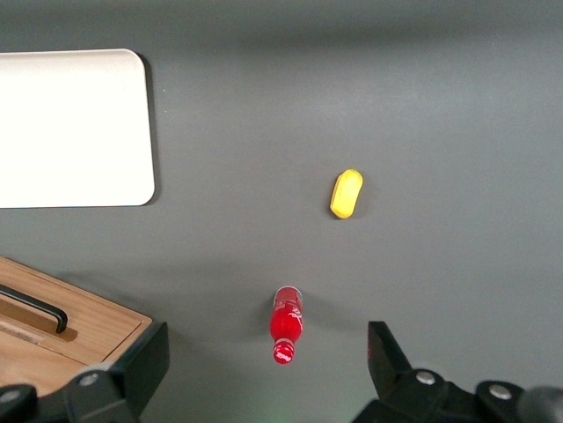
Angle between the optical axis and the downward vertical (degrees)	9
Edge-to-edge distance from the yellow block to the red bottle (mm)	155
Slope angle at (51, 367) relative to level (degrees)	80
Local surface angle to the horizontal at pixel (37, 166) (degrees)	0
